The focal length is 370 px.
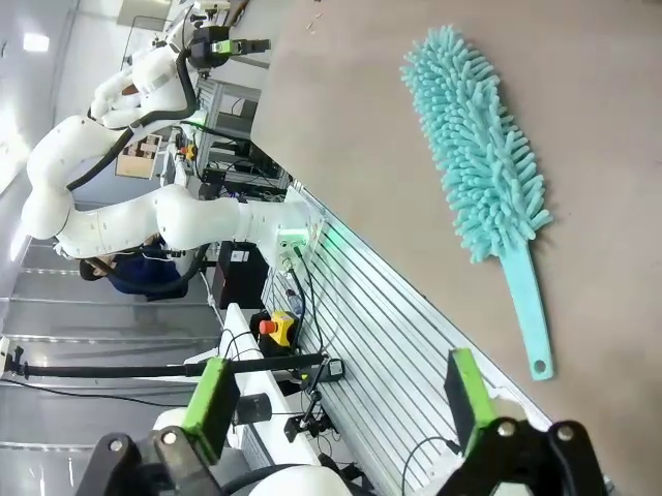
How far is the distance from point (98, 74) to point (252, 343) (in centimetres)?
548.7

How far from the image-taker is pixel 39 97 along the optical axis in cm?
350.0

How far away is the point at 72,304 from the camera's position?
347.6 centimetres

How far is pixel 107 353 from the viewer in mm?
3287

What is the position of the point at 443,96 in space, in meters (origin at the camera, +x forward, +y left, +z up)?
(0.415, -0.136, 0.193)

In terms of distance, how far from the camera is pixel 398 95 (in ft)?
1.742

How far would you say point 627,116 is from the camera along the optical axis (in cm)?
25.8

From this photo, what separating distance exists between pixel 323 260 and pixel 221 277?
1.619 metres

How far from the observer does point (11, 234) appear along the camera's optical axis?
3.281 meters

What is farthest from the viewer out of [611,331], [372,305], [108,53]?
[108,53]

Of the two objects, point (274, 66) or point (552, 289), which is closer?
point (552, 289)

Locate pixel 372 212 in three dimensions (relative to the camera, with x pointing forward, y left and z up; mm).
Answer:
(575, -64, 66)

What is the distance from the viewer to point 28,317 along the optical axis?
2.978 meters

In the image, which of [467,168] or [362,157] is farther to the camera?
[362,157]

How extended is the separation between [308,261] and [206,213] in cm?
29.2

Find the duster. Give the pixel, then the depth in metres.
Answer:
[482, 156], 0.376 metres

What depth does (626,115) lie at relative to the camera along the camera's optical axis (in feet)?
0.848

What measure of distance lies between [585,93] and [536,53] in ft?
0.269
